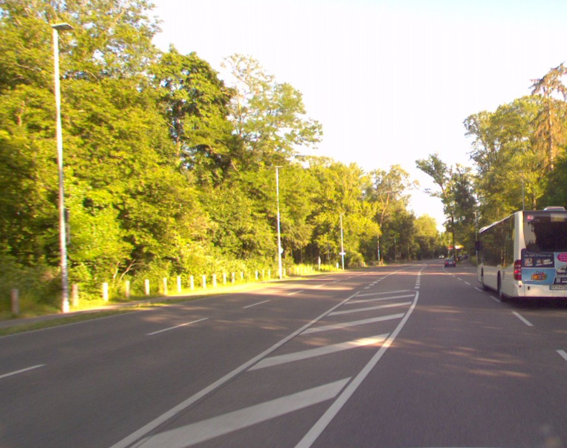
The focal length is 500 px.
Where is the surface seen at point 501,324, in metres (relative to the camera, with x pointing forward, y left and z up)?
(10.32, -4.80, -2.20)

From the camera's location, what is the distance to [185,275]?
33271mm

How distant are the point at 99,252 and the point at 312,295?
30.0ft

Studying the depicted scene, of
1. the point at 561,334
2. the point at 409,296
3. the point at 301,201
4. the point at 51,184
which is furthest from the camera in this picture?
the point at 301,201

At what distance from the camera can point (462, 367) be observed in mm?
6486

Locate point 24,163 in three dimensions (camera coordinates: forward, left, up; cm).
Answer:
(2450, 977, 229)

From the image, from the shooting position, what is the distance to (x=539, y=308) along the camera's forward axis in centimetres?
1297

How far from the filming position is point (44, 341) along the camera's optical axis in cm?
1118

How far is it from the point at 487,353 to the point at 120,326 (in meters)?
8.88

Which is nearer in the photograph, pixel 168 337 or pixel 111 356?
pixel 111 356

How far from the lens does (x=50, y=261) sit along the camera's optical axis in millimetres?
24798

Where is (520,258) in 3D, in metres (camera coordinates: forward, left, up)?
(12.48, -6.33, -0.89)

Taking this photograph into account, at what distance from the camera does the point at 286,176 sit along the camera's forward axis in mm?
49591

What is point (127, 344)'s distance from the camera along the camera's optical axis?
1016 centimetres

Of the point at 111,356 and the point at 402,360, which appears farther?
the point at 111,356

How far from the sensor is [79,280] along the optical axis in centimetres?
2412

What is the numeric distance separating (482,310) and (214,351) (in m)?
7.77

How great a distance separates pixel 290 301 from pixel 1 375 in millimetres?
11596

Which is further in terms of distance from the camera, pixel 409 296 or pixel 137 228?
pixel 137 228

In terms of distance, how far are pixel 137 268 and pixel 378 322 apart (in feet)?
84.9

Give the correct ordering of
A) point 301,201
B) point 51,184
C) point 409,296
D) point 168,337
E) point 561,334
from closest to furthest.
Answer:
point 561,334, point 168,337, point 409,296, point 51,184, point 301,201

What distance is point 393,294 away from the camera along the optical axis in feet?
66.9

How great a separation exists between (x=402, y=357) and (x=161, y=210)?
24034 millimetres
